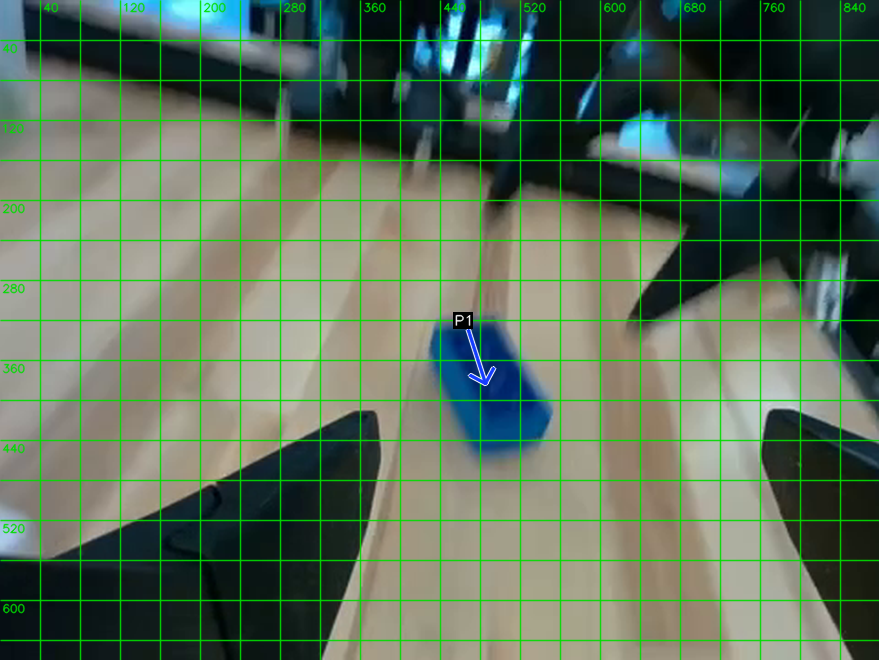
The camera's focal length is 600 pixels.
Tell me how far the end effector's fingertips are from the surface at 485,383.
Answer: 0.149 m.
